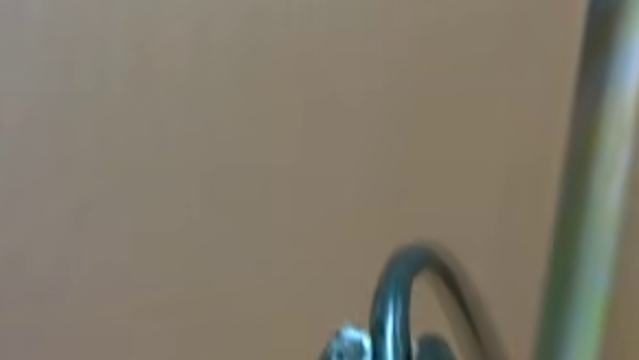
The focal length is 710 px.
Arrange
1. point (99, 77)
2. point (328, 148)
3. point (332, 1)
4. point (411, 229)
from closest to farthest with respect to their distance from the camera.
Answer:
1. point (99, 77)
2. point (332, 1)
3. point (328, 148)
4. point (411, 229)

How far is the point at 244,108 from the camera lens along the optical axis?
439 millimetres

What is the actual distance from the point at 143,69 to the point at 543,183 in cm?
30.0

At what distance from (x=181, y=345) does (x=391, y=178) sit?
0.558ft

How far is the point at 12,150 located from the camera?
402 millimetres

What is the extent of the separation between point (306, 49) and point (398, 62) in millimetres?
64

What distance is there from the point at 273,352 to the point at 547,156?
0.792ft

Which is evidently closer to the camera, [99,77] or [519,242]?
[99,77]

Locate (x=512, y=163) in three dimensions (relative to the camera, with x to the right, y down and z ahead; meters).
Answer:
(0.143, -0.012, 0.515)

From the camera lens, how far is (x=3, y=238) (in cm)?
41.2

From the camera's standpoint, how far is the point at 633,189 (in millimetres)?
549

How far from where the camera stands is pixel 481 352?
55.5 cm

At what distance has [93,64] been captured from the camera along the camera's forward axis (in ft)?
1.322

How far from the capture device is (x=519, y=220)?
53.3 cm

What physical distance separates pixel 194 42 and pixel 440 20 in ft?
0.526

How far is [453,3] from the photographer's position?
1.510 ft

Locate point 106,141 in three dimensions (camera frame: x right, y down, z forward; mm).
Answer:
(-118, -23, 418)

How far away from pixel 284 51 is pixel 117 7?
9.8 centimetres

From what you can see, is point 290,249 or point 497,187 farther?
point 497,187

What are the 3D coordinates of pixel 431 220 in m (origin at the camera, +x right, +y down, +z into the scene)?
(0.081, 0.029, 0.507)

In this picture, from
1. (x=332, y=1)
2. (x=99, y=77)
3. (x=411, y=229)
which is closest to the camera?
(x=99, y=77)

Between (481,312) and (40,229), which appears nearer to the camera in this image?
(40,229)

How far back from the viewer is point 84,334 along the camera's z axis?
44.4cm
